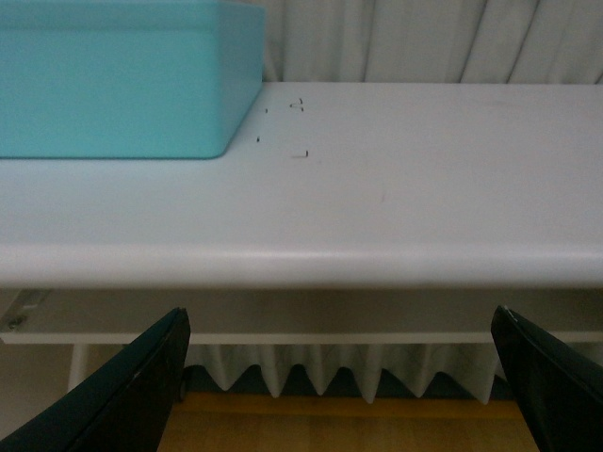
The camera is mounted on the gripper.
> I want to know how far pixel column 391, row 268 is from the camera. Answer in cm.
22.2cm
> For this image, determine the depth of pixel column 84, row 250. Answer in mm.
218mm
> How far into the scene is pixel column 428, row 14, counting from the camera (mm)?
515mm
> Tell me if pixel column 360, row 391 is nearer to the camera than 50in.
yes
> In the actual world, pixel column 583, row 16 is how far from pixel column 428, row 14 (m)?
0.214m
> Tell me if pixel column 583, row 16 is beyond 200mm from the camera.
yes
